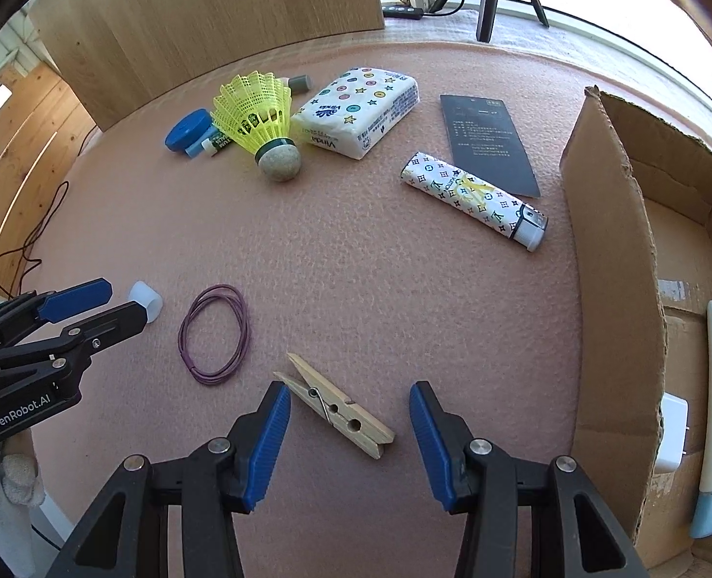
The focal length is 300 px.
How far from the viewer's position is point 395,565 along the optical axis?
92mm

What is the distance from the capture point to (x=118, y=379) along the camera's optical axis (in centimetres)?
15.7

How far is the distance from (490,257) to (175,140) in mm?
265

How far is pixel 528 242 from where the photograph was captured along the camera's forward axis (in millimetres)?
129

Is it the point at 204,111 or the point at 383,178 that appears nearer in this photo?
the point at 383,178

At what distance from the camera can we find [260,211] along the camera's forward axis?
17.5 centimetres

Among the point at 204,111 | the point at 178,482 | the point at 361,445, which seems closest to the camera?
the point at 178,482

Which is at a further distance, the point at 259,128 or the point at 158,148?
the point at 158,148

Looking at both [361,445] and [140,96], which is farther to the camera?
[140,96]

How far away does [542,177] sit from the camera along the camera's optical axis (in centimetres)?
14.7

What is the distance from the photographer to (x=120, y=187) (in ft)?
0.81

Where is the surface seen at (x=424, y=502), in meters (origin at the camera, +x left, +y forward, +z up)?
(-0.031, 0.103, -0.091)

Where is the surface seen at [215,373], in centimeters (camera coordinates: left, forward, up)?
(7.4, 14.1, -4.4)

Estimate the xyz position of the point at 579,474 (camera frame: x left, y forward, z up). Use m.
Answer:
(-0.062, 0.053, -0.049)

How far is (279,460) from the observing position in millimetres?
121

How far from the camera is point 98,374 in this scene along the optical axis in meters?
0.16

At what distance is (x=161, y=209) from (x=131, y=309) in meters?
0.11

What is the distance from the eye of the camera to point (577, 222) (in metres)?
0.12

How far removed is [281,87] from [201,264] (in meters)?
0.14

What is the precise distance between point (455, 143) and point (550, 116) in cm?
9.5

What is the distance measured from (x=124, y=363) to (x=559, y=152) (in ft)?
1.08

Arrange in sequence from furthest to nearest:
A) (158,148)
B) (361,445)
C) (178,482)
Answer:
(158,148)
(361,445)
(178,482)

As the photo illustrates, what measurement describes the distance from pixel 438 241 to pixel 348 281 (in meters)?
0.05
